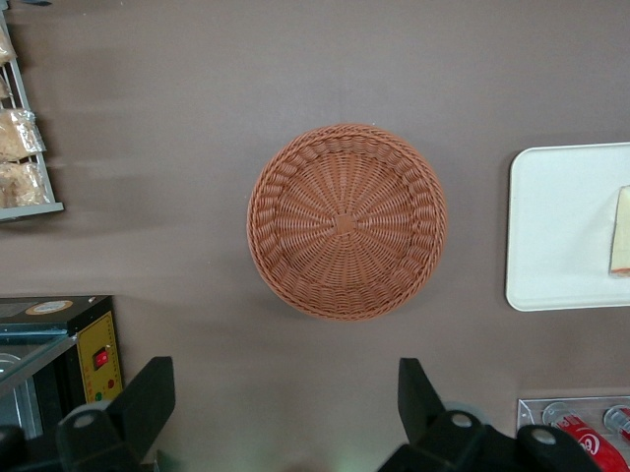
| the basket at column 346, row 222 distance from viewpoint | 60.1 cm |
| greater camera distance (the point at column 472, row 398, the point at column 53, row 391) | the point at column 472, row 398 |
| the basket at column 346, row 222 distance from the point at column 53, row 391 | 49.0 cm |
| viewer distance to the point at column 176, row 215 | 61.5 cm |
